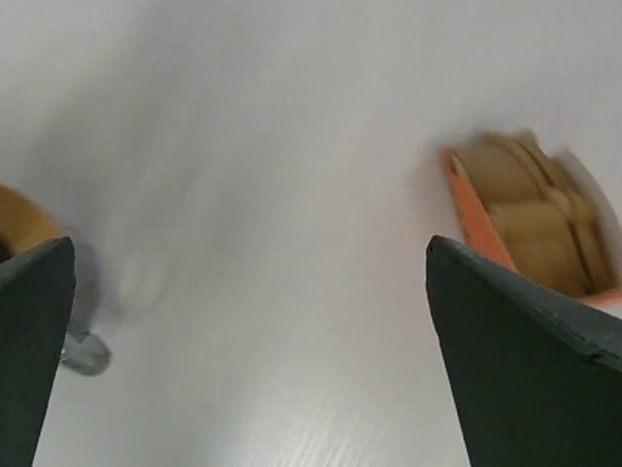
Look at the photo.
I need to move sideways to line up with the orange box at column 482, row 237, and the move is 14.7 cm to the right.
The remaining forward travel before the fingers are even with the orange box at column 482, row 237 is 13.5 cm.
